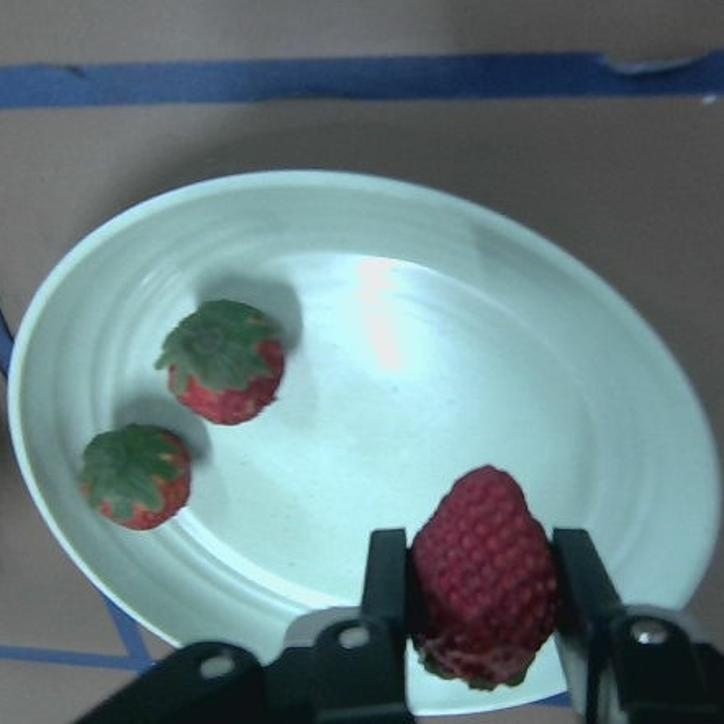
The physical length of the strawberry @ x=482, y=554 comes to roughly 4cm.
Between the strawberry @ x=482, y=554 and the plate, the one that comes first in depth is the strawberry.
